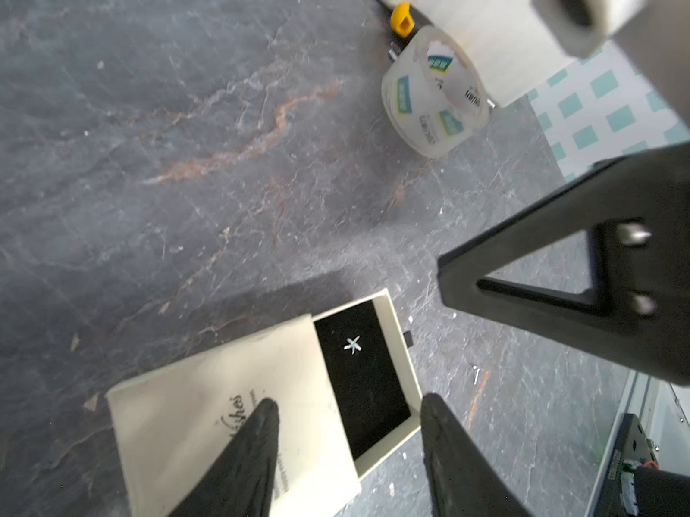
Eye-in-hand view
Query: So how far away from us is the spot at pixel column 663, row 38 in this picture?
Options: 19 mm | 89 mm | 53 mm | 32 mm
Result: 89 mm
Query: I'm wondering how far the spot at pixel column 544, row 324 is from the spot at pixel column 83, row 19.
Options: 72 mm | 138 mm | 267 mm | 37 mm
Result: 267 mm
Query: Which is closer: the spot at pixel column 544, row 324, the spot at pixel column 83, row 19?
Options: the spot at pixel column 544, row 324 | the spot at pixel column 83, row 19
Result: the spot at pixel column 544, row 324
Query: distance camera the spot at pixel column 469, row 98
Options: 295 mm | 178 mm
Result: 295 mm
